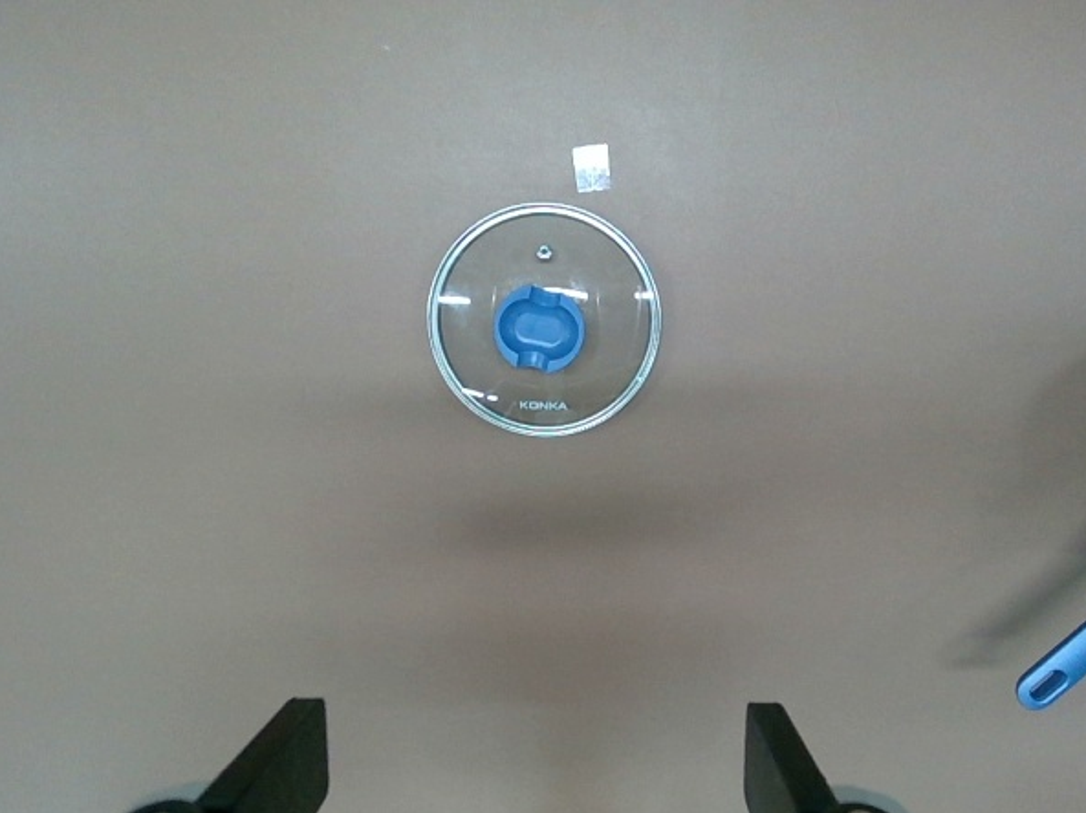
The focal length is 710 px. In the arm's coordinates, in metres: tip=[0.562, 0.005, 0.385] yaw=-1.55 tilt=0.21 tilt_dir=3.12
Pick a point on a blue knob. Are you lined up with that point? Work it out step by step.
Blue knob: pixel (539, 330)
Going straight down, the gripper lands at: (574, 380)
Error right in the image ≈ -0.021 m
Error up in the image ≈ 0.043 m
Image right, in the arm's axes = (cos(yaw), sin(yaw)) = (cos(-1.55), sin(-1.55)) = (0.021, -1.000)
Image up, in the arm's axes = (-sin(yaw), cos(yaw)) = (1.000, 0.021)
Move = error right × image right + error up × image up = -0.021 × (0.021, -1.000) + 0.043 × (1.000, 0.021) = (0.043, 0.022) m
Goal = tip + move = (0.562, 0.005) + (0.043, 0.022) = (0.605, 0.027) m
Length of the move = √(0.043² + 0.022²) = 0.048 m
Lined up (within 0.02 m)? 0.048 ≥ 0.02, so no
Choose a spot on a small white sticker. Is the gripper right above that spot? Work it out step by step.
Small white sticker: pixel (592, 163)
Going straight down, the gripper lands at: (574, 380)
Error right in the image ≈ 0.017 m
Error up in the image ≈ 0.154 m
Image right, in the arm's axes = (cos(yaw), sin(yaw)) = (cos(-1.55), sin(-1.55)) = (0.021, -1.000)
Image up, in the arm's axes = (-sin(yaw), cos(yaw)) = (1.000, 0.021)
Move = error right × image right + error up × image up = 0.017 × (0.021, -1.000) + 0.154 × (1.000, 0.021) = (0.154, -0.014) m
Goal = tip + move = (0.562, 0.005) + (0.154, -0.014) = (0.716, -0.009) m
Length of the move = √(0.154² + (-0.014)²) = 0.155 m
Lined up (within 0.02 m)? 0.155 ≥ 0.02, so no
